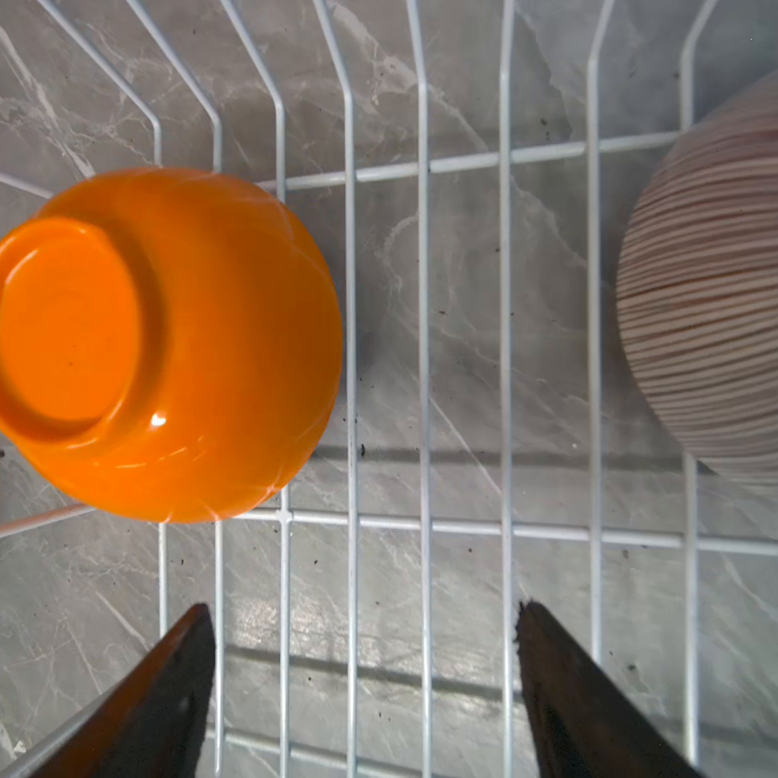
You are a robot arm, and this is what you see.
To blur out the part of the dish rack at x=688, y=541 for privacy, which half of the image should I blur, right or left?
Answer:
right
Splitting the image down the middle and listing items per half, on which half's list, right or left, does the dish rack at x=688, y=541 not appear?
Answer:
left
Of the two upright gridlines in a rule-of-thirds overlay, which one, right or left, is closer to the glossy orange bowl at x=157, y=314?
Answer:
left
